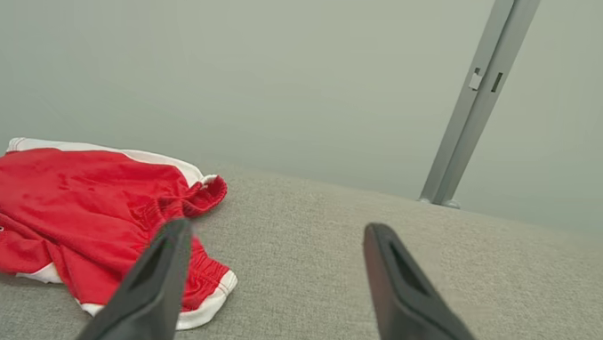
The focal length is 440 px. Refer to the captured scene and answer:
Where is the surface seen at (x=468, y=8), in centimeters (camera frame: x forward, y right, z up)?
(58.4, 21.0, 20.3)

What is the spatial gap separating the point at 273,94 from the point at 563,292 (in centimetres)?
43.0

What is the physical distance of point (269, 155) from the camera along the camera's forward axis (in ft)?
2.214

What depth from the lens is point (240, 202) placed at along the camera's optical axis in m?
0.401

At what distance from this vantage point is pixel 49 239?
0.267 meters

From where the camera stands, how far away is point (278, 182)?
0.465m

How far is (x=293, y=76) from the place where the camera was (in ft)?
2.060

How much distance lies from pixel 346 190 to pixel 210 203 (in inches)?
6.68

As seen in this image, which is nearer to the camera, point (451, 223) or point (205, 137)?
point (451, 223)

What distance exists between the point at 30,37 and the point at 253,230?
1.584 ft

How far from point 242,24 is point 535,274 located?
0.458 m

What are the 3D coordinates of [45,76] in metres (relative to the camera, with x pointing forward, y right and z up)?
(0.621, -0.377, 0.140)

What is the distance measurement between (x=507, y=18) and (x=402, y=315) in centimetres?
60.5

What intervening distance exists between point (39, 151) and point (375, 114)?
0.444 m

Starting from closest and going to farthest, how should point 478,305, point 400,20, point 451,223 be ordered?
1. point 478,305
2. point 451,223
3. point 400,20

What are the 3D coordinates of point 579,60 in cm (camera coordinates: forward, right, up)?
(63.4, 38.1, 15.0)

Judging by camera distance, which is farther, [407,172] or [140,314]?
[407,172]

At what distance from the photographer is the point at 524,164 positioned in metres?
0.694

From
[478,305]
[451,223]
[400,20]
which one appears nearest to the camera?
[478,305]

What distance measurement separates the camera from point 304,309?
0.944 feet

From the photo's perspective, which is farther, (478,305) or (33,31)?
(33,31)

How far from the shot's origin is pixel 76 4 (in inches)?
22.99

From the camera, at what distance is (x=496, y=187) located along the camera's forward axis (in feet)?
2.323
